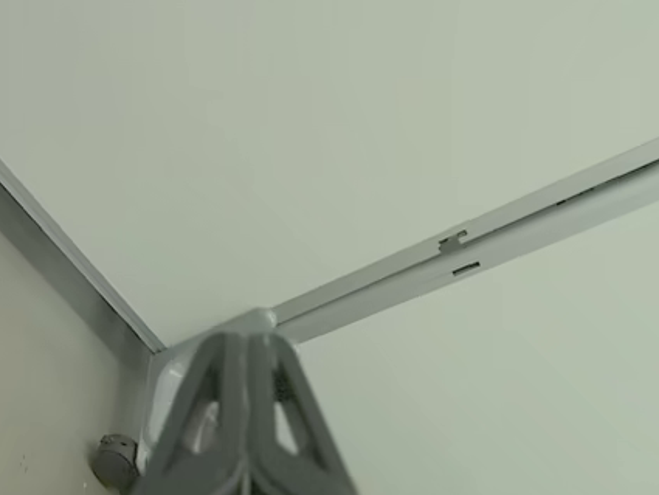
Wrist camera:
Find which of pixel <645, 6> and pixel <532, 382> lies farther from the camera.
Options: pixel <645, 6> | pixel <532, 382>
Answer:
pixel <532, 382>
So is pixel <264, 200> further from the camera than 500 millimeters, would you say?
Options: No | Yes
Answer:
Yes
Pixel <652, 93> is less than 400 millimeters from camera, true?
Options: Yes | No
Answer:
No
Let me know the depth of pixel <431, 443>.
Options: 1141 millimeters | 5424 millimeters | 2487 millimeters
Answer:
1141 millimeters
what depth is pixel <658, 314> at
Options: 1031 millimeters | 526 millimeters
Answer:
1031 millimeters
Tell me how far into the scene pixel <382, 467> sits, measured from the camera.
Options: 391 millimeters | 563 millimeters | 1167 millimeters | 811 millimeters
Answer:
1167 millimeters
how far away is pixel <658, 314> from pixel <431, 443>
Options: 219 millimeters | 351 millimeters
Answer:
351 millimeters
